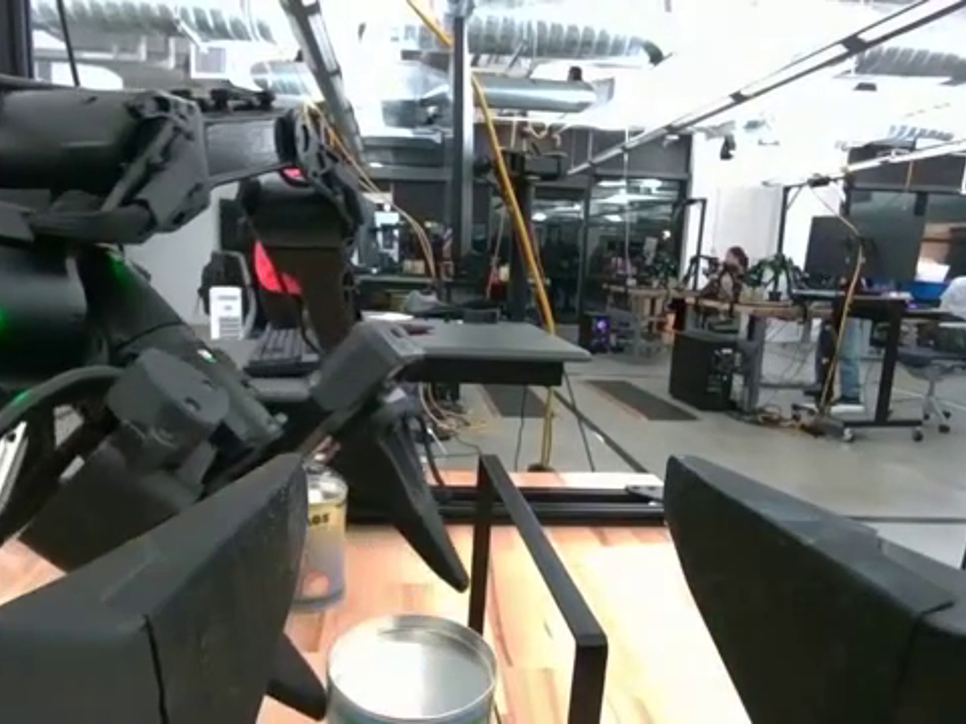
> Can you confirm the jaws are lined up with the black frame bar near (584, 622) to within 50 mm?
no
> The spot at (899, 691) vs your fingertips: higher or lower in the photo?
The spot at (899, 691) is lower in the photo.
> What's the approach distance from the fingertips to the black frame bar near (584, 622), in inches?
3.0 in along the approach axis.
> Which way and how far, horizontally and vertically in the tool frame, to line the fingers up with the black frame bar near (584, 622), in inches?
It's 1.6 in to the right and 4.0 in down.
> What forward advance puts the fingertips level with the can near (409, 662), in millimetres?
111 mm from the fingertips.
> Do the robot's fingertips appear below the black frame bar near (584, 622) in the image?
No.
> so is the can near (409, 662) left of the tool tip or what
yes
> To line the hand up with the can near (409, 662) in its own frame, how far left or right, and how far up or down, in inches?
The alignment correction needed for the can near (409, 662) in the end effector's frame is 0.8 in to the left and 6.0 in down.
